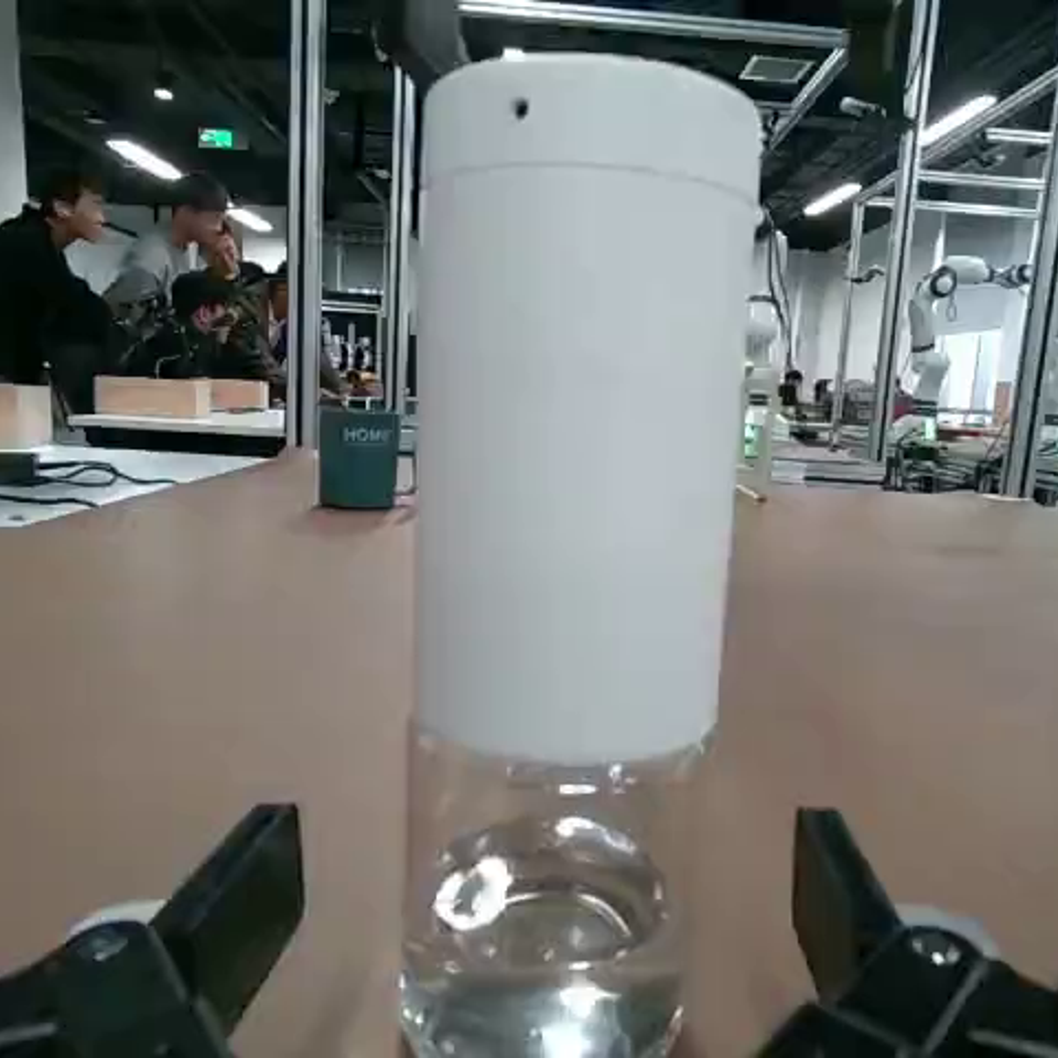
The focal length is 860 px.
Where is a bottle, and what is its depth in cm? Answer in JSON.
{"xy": [587, 214], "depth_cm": 13.0}
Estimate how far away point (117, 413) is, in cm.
213.9
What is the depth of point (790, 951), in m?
0.21
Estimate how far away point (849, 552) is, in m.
0.80
